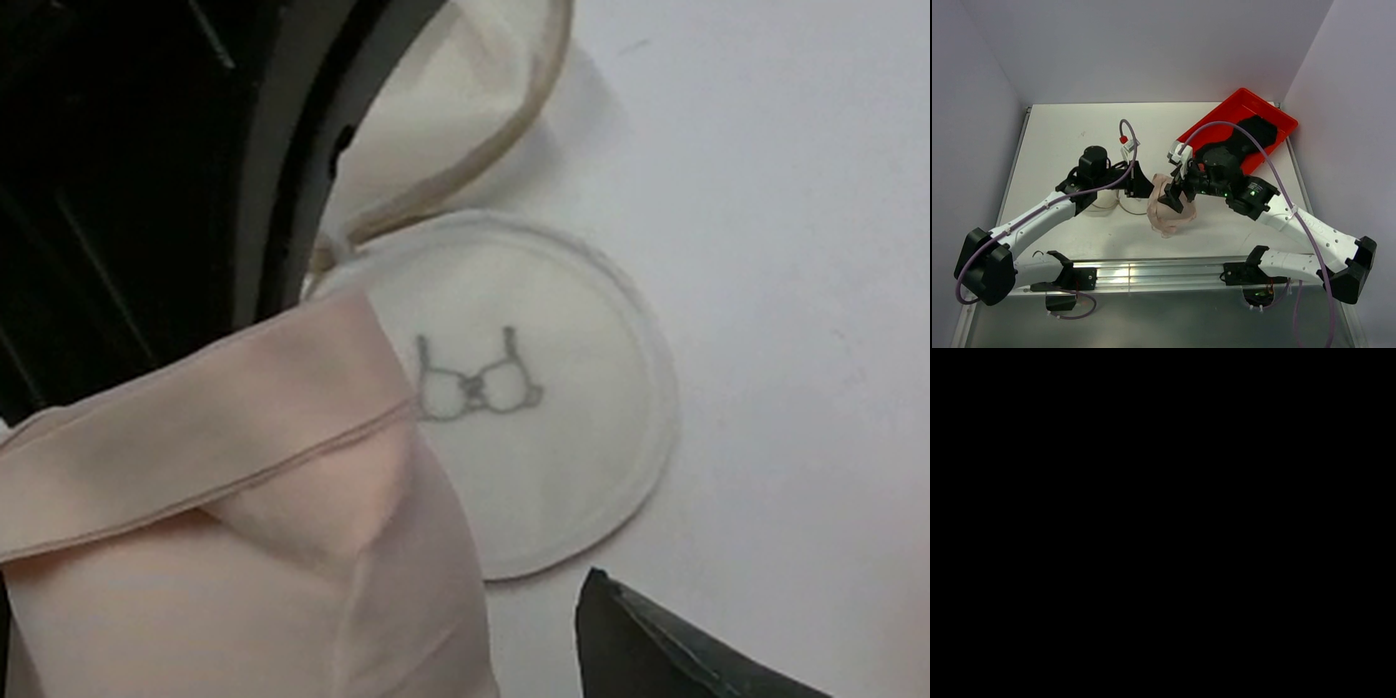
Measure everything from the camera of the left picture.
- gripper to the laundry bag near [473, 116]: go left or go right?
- Right.
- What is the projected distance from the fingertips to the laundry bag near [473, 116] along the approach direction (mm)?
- 290 mm.
